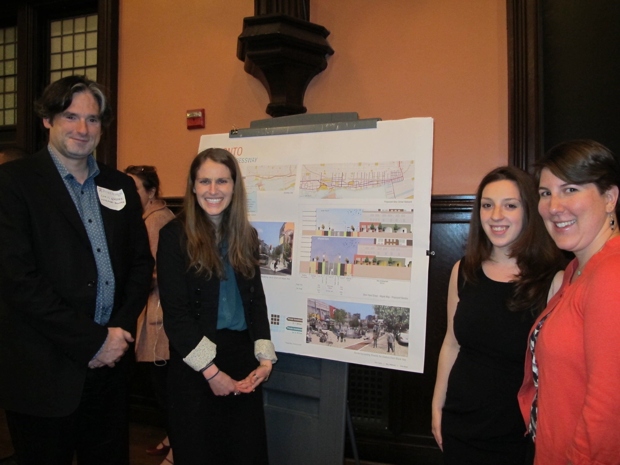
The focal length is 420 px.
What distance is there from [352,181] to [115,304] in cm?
95

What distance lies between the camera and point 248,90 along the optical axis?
2.58 metres

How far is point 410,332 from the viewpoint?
4.80ft

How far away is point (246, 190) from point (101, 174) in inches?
21.4

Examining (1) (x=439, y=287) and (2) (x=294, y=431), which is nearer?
(2) (x=294, y=431)

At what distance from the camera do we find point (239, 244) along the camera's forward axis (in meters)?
1.50

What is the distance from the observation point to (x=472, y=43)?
2170 millimetres

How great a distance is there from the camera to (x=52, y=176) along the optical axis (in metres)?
1.31

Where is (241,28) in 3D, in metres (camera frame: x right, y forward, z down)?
(-0.42, 2.58, -1.26)

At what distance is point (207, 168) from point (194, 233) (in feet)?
0.77

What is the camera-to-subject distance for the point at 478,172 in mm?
2180

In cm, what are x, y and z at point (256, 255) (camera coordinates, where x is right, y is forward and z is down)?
(-20, 158, 9)

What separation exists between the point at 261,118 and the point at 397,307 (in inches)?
60.6

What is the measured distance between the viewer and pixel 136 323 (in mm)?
1424

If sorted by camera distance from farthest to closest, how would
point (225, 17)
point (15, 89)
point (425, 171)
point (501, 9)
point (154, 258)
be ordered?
point (15, 89) → point (225, 17) → point (501, 9) → point (154, 258) → point (425, 171)

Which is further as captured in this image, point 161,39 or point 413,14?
point 161,39

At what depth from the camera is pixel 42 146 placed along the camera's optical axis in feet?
10.6

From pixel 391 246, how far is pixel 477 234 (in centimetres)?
29

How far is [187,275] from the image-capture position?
4.60ft

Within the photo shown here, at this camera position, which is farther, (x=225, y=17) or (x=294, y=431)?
(x=225, y=17)

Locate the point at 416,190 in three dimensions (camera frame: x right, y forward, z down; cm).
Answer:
(38, 148, -15)

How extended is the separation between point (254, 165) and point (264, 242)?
1.08 feet

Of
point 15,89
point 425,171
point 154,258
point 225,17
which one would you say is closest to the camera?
point 425,171
